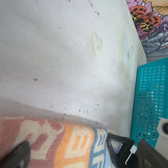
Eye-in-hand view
Which way is the towel at 60,151 from the fingertips, left or right, and how far (mm)? Number only. Count right as positive. -23
What is the forward (approach-axis) distance from the jaw tips to the towel at 60,151 (mm)? Number only. 11
